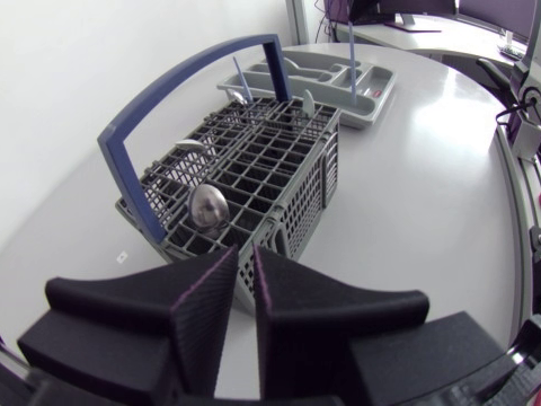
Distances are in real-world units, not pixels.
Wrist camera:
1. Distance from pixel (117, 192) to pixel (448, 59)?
About 212.4 cm
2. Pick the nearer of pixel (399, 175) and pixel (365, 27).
Pixel (399, 175)
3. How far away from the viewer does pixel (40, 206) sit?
About 44.2 cm
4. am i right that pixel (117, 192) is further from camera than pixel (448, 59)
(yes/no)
No
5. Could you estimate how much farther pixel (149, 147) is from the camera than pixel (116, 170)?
About 37.9 cm
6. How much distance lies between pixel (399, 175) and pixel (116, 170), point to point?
About 35.6 cm
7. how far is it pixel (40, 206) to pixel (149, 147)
About 34.0 cm
